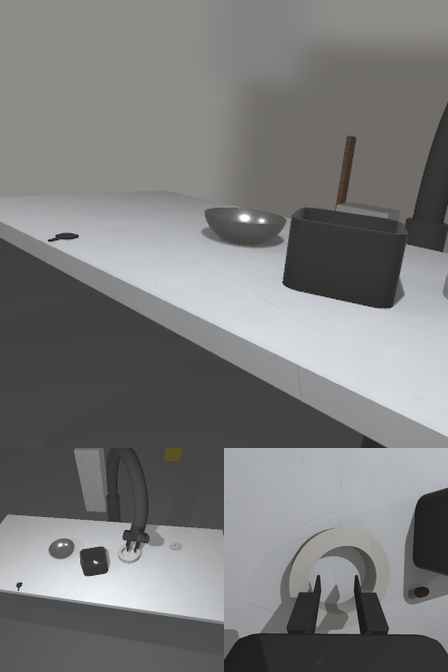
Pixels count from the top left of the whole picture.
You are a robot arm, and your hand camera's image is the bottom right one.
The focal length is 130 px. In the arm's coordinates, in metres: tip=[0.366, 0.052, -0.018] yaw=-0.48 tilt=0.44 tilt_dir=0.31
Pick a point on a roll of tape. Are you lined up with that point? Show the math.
Roll of tape: at (328, 542)
Going straight down, the gripper lands at: (331, 576)
Error right in the image ≈ -0.009 m
Error up in the image ≈ 0.044 m
Image right, in the arm's axes = (cos(yaw), sin(yaw)) = (cos(-0.48), sin(-0.48)) = (0.887, -0.462)
Image up, in the arm's axes = (-sin(yaw), cos(yaw)) = (0.462, 0.887)
Move = error right × image right + error up × image up = -0.009 × (0.887, -0.462) + 0.044 × (0.462, 0.887) = (0.012, 0.043) m
Goal = tip + move = (0.366, 0.052) + (0.012, 0.043) = (0.378, 0.095) m
Length of the move = √(0.012² + 0.043²) = 0.045 m
Lined up (within 0.02 m)? 0.045 ≥ 0.02, so no
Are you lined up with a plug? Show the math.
Plug: at (418, 593)
Going straight down, the gripper lands at: (331, 576)
Error right in the image ≈ 0.130 m
Error up in the image ≈ -0.036 m
Image right, in the arm's axes = (cos(yaw), sin(yaw)) = (cos(-0.48), sin(-0.48)) = (0.887, -0.462)
Image up, in the arm's axes = (-sin(yaw), cos(yaw)) = (0.462, 0.887)
Move = error right × image right + error up × image up = 0.130 × (0.887, -0.462) + (-0.036) × (0.462, 0.887) = (0.099, -0.092) m
Goal = tip + move = (0.366, 0.052) + (0.099, -0.092) = (0.465, -0.040) m
Length of the move = √(0.099² + (-0.092)²) = 0.135 m
Lined up (within 0.02 m)? 0.135 ≥ 0.02, so no
